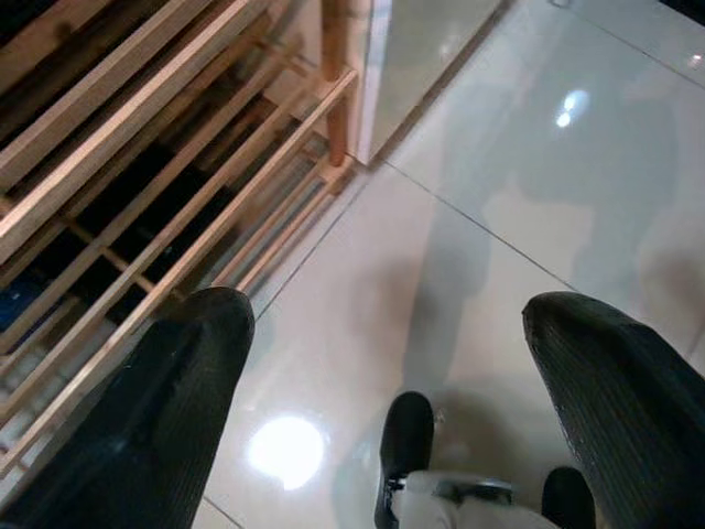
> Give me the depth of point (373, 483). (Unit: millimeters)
621 millimeters
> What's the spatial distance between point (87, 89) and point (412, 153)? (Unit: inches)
22.2 inches
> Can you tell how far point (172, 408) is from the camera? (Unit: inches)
2.5 inches
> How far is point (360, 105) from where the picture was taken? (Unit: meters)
0.514 meters
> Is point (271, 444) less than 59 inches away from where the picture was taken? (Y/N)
Y
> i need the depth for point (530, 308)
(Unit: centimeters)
10.2 centimeters
